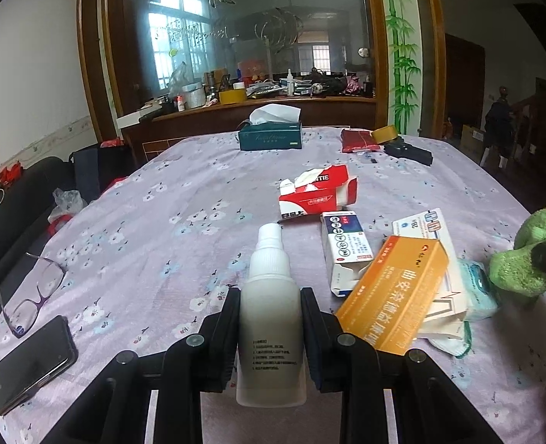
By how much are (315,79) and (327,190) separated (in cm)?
76.9

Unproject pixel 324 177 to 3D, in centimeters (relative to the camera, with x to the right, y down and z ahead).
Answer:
(5.2, -4.5, 23.4)

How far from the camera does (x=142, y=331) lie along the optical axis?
174 mm

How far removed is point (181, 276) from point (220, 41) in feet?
3.537

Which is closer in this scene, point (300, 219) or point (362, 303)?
point (362, 303)

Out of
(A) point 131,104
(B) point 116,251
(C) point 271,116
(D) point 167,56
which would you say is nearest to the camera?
(B) point 116,251

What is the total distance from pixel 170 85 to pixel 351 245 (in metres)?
1.249

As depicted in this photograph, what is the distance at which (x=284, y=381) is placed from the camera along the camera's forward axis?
0.256 feet

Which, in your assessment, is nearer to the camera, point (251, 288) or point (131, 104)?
point (251, 288)

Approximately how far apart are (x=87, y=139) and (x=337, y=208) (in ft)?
5.359

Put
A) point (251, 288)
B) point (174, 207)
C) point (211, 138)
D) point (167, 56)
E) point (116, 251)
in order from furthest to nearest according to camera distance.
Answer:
1. point (167, 56)
2. point (211, 138)
3. point (174, 207)
4. point (116, 251)
5. point (251, 288)

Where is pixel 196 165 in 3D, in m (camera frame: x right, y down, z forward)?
(-0.172, -0.130, 0.506)

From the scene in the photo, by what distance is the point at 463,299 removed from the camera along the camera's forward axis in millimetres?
106

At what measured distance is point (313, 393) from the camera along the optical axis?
0.415 ft

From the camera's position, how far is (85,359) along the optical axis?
0.141 m

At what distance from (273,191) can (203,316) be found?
224 millimetres

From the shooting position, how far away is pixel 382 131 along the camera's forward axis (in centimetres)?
51.8

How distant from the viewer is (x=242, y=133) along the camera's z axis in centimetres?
52.4

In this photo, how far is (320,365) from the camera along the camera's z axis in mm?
66

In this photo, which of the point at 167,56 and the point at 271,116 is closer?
the point at 271,116

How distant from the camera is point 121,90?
92.3 centimetres

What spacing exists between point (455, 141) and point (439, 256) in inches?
175.36

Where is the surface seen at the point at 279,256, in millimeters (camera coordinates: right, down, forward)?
(3, 17, 119)
